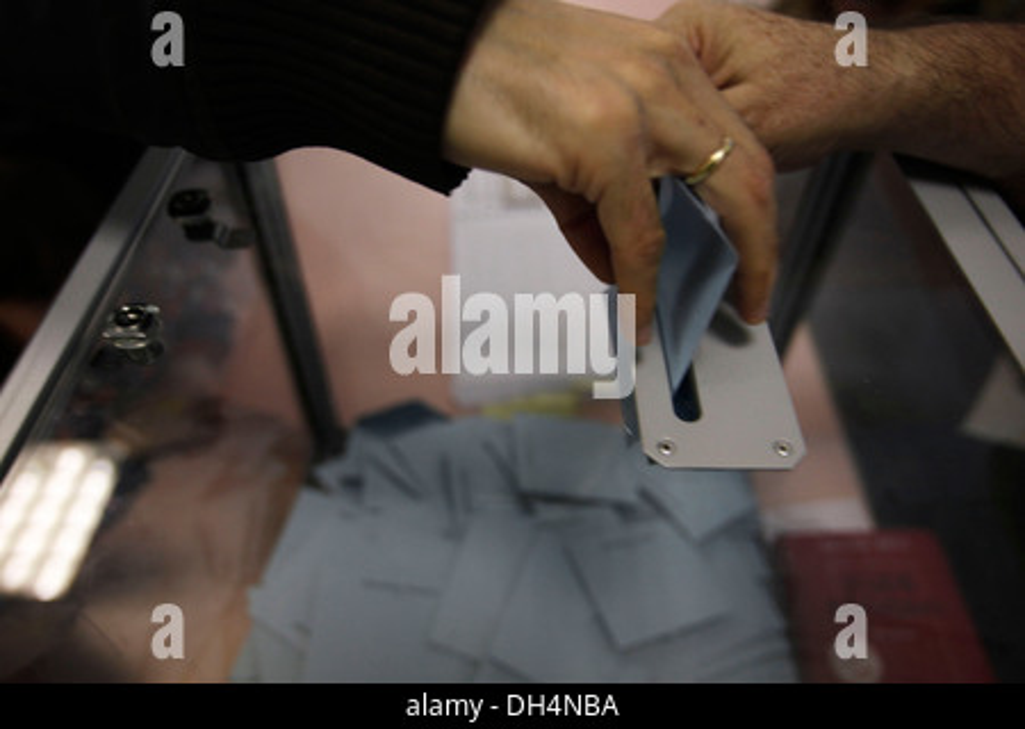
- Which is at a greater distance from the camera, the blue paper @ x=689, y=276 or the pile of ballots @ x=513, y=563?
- the pile of ballots
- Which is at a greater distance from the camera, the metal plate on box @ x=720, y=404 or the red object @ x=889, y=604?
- the red object
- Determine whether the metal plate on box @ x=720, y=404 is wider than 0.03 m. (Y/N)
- Y
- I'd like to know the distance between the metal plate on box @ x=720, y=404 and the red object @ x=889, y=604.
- 301 mm
